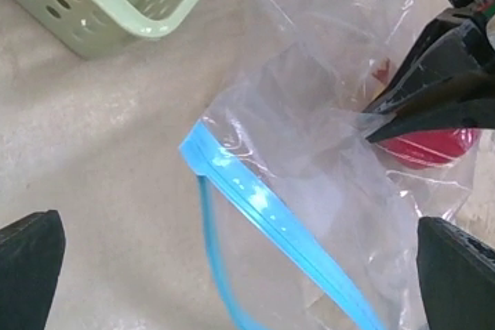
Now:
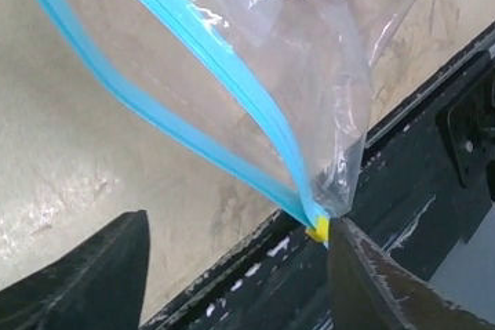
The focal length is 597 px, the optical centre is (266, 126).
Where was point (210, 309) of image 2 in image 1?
out of view
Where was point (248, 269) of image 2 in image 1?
out of view
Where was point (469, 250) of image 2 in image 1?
out of view
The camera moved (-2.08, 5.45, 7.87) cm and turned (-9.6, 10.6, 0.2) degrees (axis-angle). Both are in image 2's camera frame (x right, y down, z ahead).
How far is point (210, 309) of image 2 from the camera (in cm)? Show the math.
Same point in image 1: out of view, so can't triangulate
Depth: about 29.4 cm
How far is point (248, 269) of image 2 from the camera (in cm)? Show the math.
Same point in image 1: out of view, so can't triangulate
Depth: about 31.6 cm
